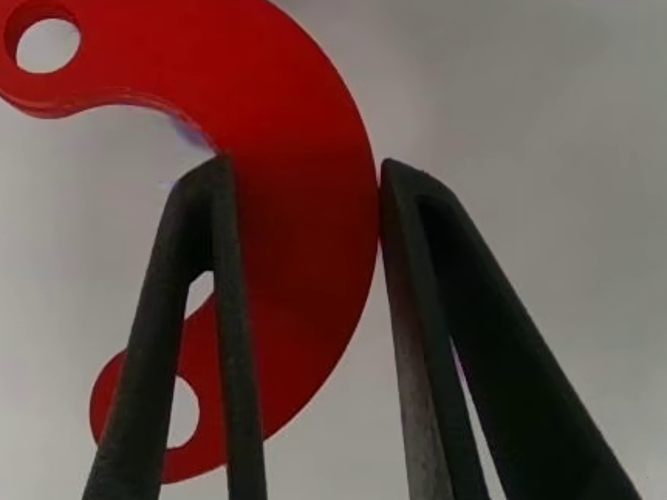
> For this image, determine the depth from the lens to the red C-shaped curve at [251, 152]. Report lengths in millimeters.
Approximately 129 mm.
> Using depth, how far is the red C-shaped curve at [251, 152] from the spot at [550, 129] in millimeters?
Approximately 58 mm.
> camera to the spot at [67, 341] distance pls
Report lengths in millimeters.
Approximately 172 mm.
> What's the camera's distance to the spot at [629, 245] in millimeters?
Approximately 166 mm.
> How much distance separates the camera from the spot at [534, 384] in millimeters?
Approximately 96 mm.
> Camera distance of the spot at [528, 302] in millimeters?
Approximately 167 mm.
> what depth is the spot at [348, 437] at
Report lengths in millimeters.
Approximately 171 mm.
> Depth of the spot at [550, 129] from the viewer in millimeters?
Approximately 165 mm.
